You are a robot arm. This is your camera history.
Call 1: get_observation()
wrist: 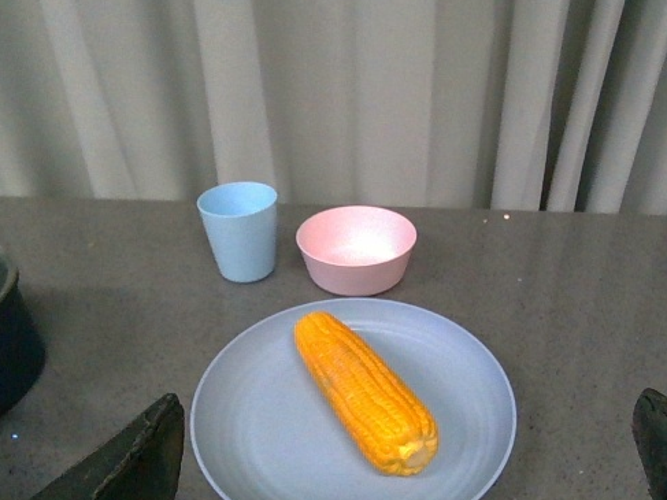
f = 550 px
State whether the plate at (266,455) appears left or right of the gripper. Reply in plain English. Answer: Left, no doubt.
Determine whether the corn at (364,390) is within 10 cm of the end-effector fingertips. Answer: No
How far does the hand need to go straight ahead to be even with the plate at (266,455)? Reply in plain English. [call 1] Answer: Around 18.8 cm forward.
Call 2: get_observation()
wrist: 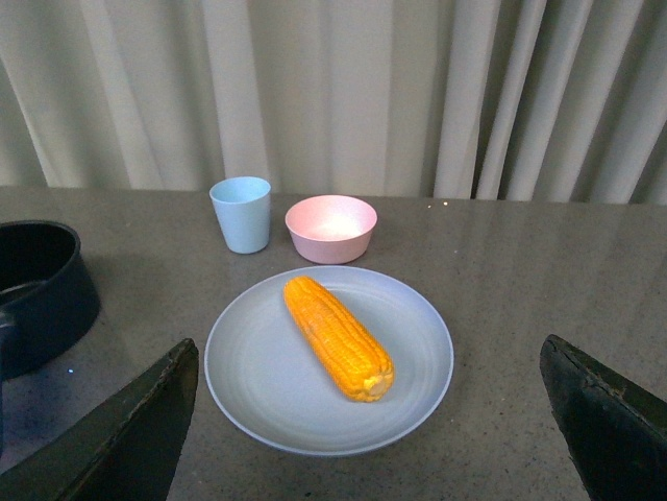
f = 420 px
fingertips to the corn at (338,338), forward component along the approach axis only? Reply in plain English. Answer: That'd be 19.9 cm.
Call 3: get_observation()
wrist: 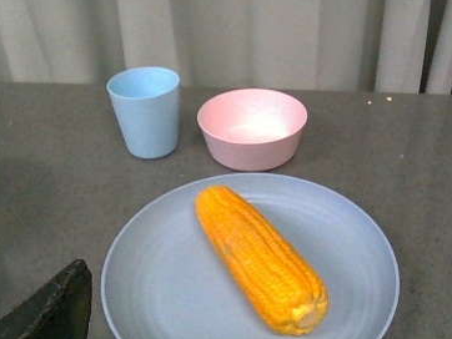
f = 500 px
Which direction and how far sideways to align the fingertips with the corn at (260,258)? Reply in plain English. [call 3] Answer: My estimate is 0.4 cm left.
